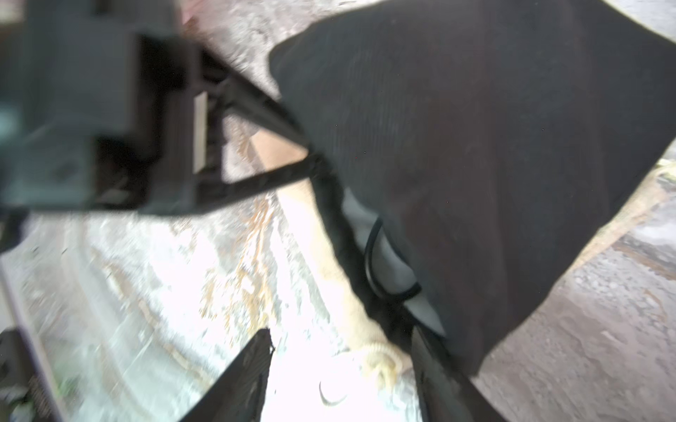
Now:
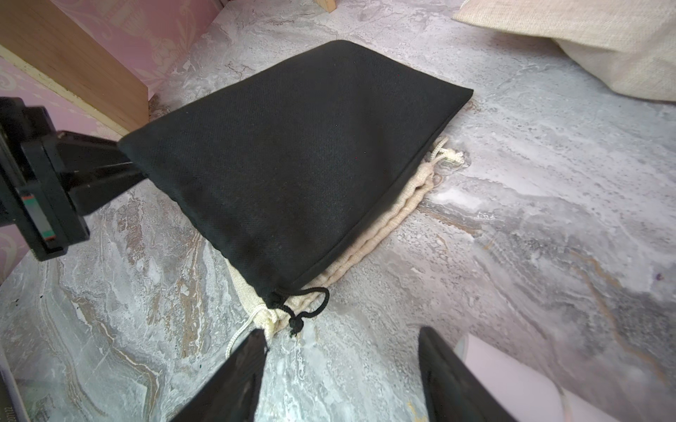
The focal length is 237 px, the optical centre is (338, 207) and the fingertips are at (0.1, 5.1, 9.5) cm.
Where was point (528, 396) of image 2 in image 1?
out of view
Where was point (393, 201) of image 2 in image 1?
[592, 232]
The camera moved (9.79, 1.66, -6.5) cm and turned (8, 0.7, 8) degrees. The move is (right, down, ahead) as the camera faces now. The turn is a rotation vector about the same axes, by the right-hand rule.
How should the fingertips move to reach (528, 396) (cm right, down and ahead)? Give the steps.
Match in image 1: out of view, so can't triangulate
Depth ≈ 10.0 cm
Right of the camera ≈ 8.0 cm
Down from the camera ≈ 7.5 cm
From the fingertips = (right, down, depth) − fingertips = (8.0, 7.5, 10.0) − (0.1, 5.1, 9.5) = (7.9, 2.4, 0.5) cm
If I closed now, would that point be between the fingertips? no
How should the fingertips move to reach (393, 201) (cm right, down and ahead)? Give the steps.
Match in image 1: (592, 232)
Lens distortion: small
Corrected for the turn = (592, 232) rotated by (-8, -0.7, -8) degrees = (593, 230)
Disparity in x = 593 − 393 = 200 px
Pixels from centre = 593 − 338 = 255 px
Depth = (focal length × move right − pixels from centre × move ahead) / disparity = (237 × 9.79 − 255 × (-6.5)) / 200 = (2320.23 − (-1657.5)) / 200 = 3977.73 / 200 = 19.9 cm
Right of the camera = (x − centre x) × depth / focal length = (393 − 338) × 19.9 / 237 = 4.6 cm
Down from the camera = (y − centre y) × depth / focal length = (201 − 207) × 19.9 / 237 = -0.5 cm
From the fingertips = (right, down, depth) − fingertips = (4.6, -0.5, 19.9) − (0.1, 5.1, 9.5) = (4.5, -5.6, 10.4) cm
If I closed now, would that point be between the fingertips? no
